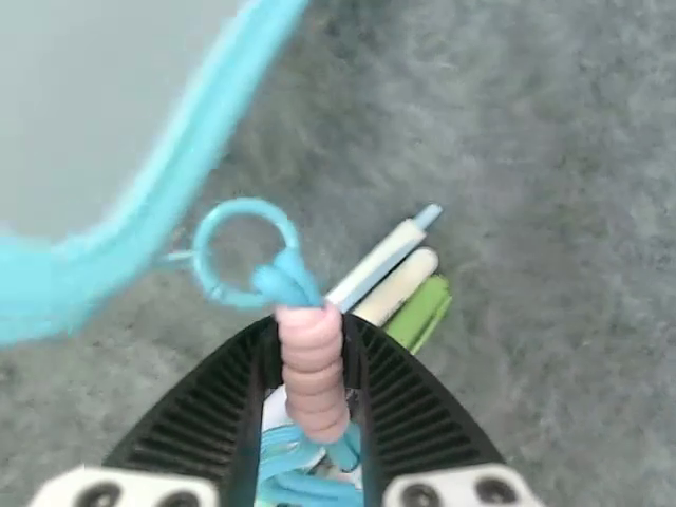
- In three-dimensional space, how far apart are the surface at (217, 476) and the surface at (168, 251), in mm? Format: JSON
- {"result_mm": 118}
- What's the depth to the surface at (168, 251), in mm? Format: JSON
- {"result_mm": 181}
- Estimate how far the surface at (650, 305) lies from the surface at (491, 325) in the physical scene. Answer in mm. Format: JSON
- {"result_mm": 75}
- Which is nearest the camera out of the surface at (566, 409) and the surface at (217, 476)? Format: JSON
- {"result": "surface at (217, 476)"}
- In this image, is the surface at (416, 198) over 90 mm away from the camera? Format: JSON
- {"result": true}
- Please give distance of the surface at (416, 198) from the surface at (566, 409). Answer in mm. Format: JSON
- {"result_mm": 117}
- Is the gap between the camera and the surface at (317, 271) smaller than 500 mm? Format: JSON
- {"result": true}
